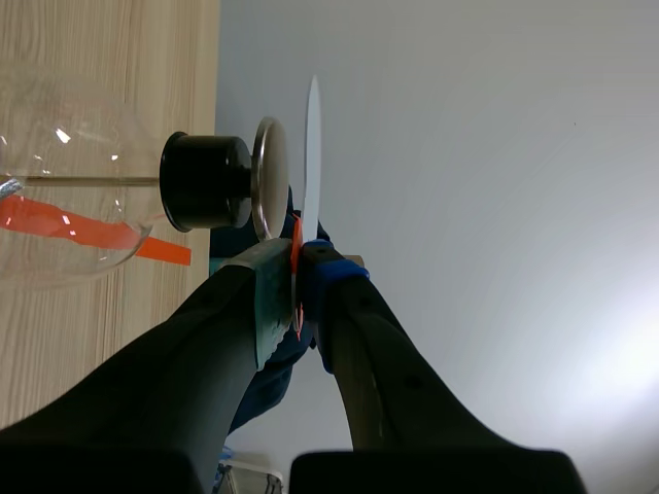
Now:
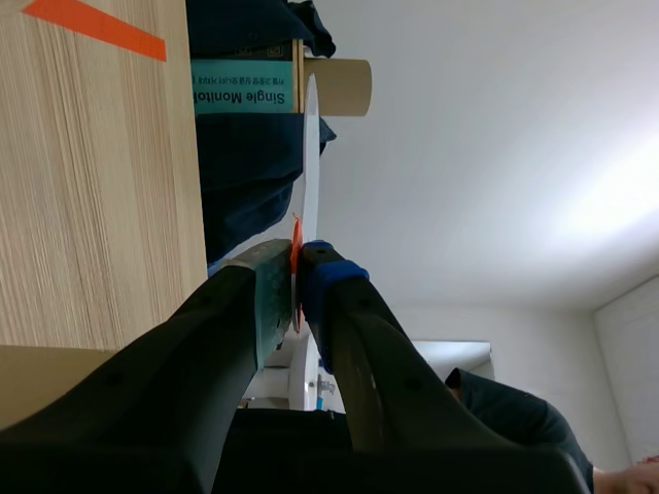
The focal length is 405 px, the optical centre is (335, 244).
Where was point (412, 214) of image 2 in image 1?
hidden
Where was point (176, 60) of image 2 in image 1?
[198, 263]
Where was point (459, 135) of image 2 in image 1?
[452, 312]
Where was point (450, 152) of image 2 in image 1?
[445, 328]
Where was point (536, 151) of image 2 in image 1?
[528, 326]
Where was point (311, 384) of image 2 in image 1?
out of view
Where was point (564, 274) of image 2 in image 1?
[588, 456]
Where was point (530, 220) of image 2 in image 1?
[537, 395]
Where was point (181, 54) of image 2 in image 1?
[203, 257]
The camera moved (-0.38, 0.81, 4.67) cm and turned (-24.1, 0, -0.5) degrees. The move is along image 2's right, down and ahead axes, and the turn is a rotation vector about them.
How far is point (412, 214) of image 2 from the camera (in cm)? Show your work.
Match in image 1: hidden, so can't triangulate
Depth by eye: about 161.3 cm
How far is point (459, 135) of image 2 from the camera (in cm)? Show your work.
Match in image 1: (452, 312)
Lens distortion: small
Without the rotation = (452, 312) rotated by (24.1, 0, 0.5) degrees = (454, 140)
Disparity in x = 454 - 459 = -5 px, too small to triangulate
Depth by eye: about 121.1 cm
